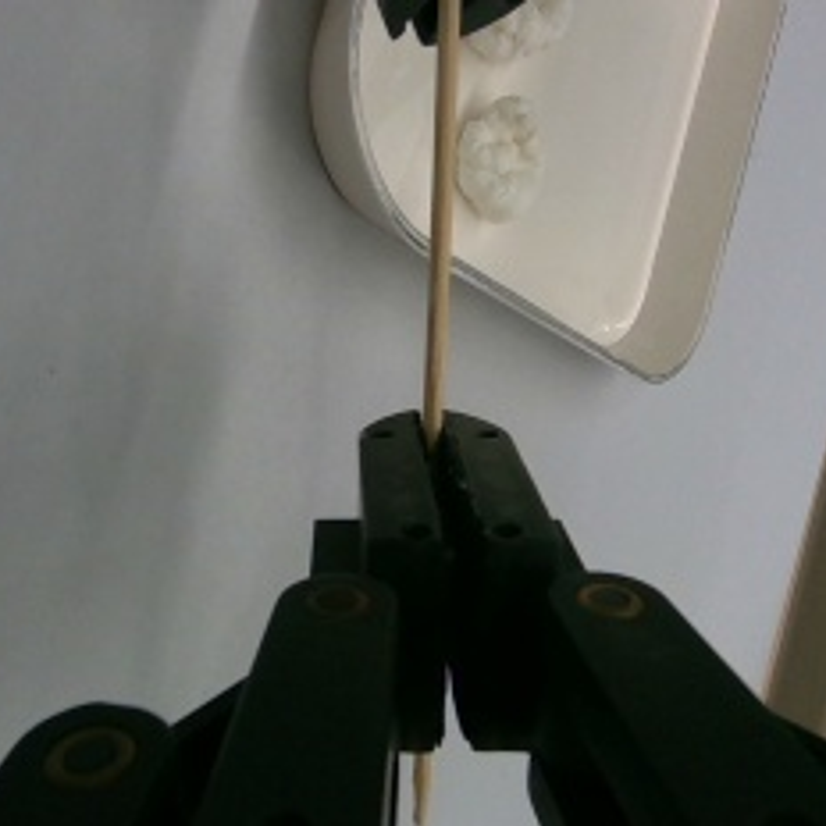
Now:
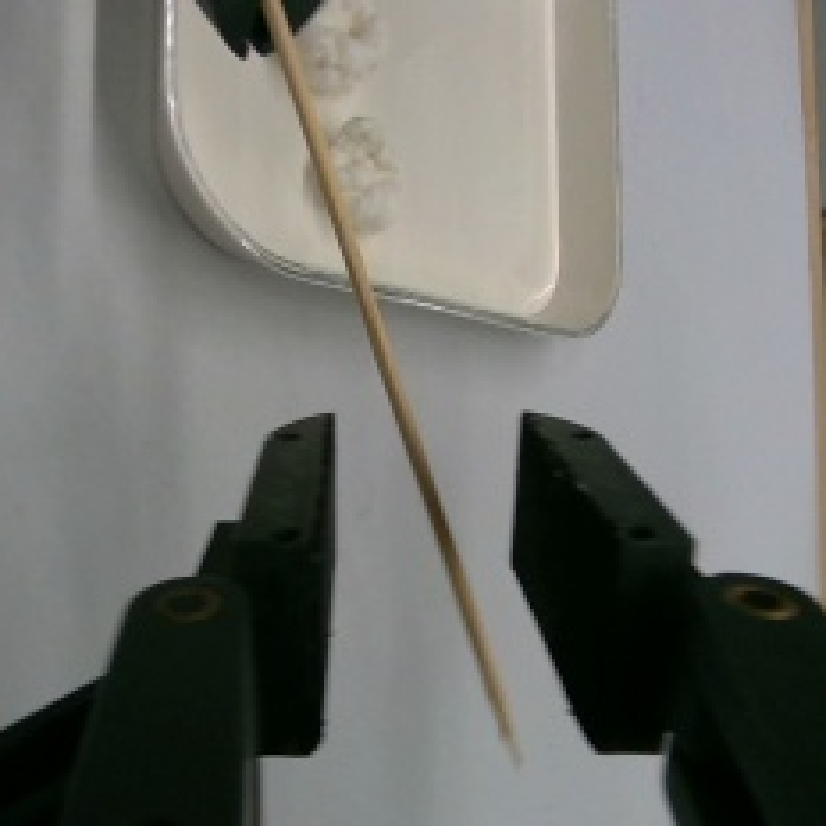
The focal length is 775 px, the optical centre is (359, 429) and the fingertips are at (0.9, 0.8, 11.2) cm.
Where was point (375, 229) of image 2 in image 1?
[497, 219]
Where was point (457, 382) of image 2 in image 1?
[522, 397]
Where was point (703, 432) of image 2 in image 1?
[714, 501]
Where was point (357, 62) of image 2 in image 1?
[533, 36]
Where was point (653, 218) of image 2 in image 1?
[733, 277]
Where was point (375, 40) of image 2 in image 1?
[556, 18]
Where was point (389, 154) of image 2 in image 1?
[537, 144]
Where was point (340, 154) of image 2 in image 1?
[486, 131]
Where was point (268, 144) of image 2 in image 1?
[422, 100]
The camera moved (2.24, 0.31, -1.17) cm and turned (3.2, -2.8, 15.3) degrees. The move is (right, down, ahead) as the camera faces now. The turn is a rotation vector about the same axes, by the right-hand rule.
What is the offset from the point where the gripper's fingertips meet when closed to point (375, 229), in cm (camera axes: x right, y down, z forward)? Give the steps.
In image 1: (497, 219)
Lens distortion: small
Corrected for the turn = (497, 219) rotated by (-3.2, 2.8, -15.3) degrees = (479, 229)
Parallax in x = 479 − 375 = 104 px
Pixels from centre = 479 − 359 = 120 px
Depth = (focal length × move right − pixels from centre × move ahead) / parallax = (775 × 2.24 − 120 × (-1.17)) / 104 = (1736 − (-140.4)) / 104 = 1876.4 / 104 = 18.0 cm
Right of the camera = (x − centre x) × depth / focal length = (375 − 359) × 18.0 / 775 = 0.4 cm
Down from the camera = (y − centre y) × depth / focal length = (229 − 429) × 18.0 / 775 = -4.6 cm
Offset = (right, down, depth) − fingertips = (0.4, -4.6, 18.0) − (0.9, 0.8, 11.2) = (-0.5, -5.4, 6.8) cm
Is that point where the fingertips would close? no
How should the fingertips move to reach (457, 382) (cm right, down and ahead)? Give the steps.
In image 1: (522, 397)
Lens distortion: small
Corrected for the turn = (522, 397) rotated by (-3.2, 2.8, -15.3) degrees = (552, 392)
Parallax in x = 552 − 457 = 95 px
Pixels from centre = 552 − 359 = 193 px
Depth = (focal length × move right − pixels from centre × move ahead) / parallax = (775 × 2.24 − 193 × (-1.17)) / 95 = (1736 − (-225.81)) / 95 = 1961.81 / 95 = 20.7 cm
Right of the camera = (x − centre x) × depth / focal length = (457 − 359) × 20.7 / 775 = 2.6 cm
Down from the camera = (y − centre y) × depth / focal length = (382 − 429) × 20.7 / 775 = -1.3 cm
Offset = (right, down, depth) − fingertips = (2.6, -1.3, 20.7) − (0.9, 0.8, 11.2) = (1.7, -2.1, 9.5) cm
Is that point where the fingertips would close? no
